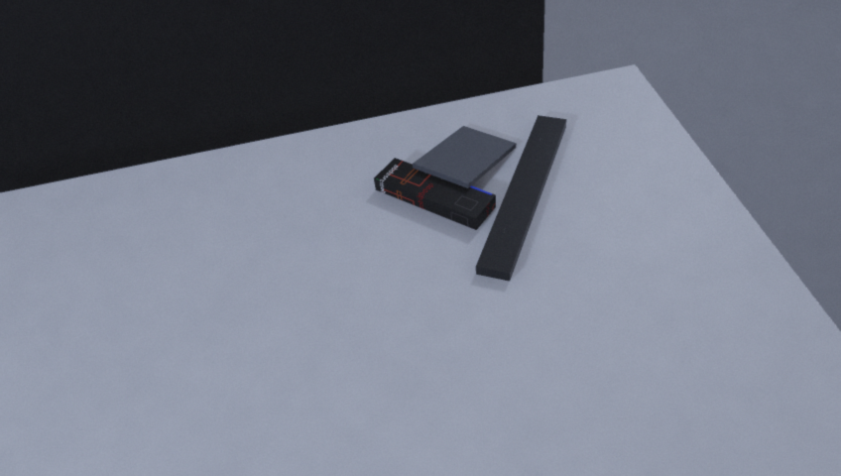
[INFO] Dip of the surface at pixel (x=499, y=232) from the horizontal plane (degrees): 0 degrees
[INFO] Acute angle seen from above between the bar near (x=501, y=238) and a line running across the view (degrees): 70 degrees
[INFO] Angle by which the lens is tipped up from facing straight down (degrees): 45 degrees
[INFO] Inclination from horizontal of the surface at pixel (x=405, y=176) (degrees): 0 degrees
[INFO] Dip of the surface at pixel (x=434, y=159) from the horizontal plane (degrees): 10 degrees
